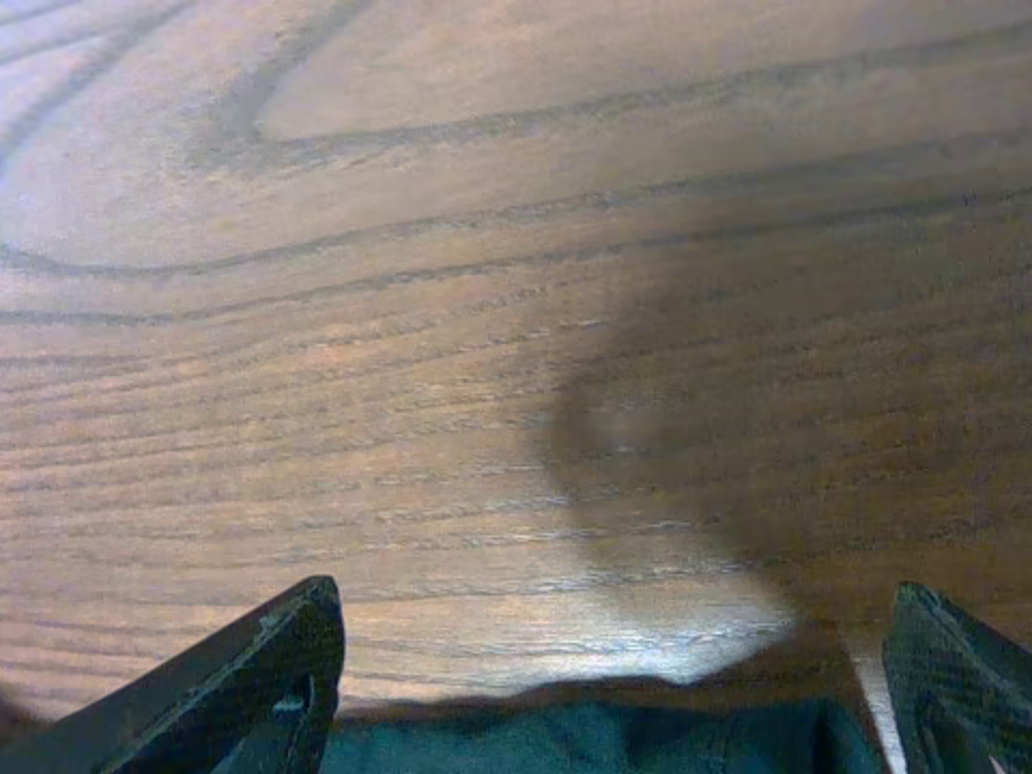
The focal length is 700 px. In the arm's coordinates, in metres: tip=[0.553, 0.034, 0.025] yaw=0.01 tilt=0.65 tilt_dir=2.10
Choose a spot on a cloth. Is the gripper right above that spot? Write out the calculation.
Cloth: pixel (798, 738)
Going straight down, the gripper lands at: (676, 600)
Error right in the picture: about 0.021 m
Error up in the picture: about -0.020 m
Picture right, in the arm's axes = (cos(yaw), sin(yaw)) = (cos(0.01), sin(0.01)) = (1.000, 0.010)
Picture up, in the arm's axes = (-sin(yaw), cos(yaw)) = (-0.010, 1.000)
Move = error right * picture right + error up * picture up = 0.021 * (1.000, 0.010) + (-0.020) * (-0.010, 1.000) = (0.021, -0.020) m
New position = tip + move = (0.553, 0.034) + (0.021, -0.020) = (0.574, 0.014) m
Length of the move = sqrt(0.021^2 + (-0.020)^2) = 0.029 m
Lined up (within 0.02 m)? 0.029 >= 0.02, so no
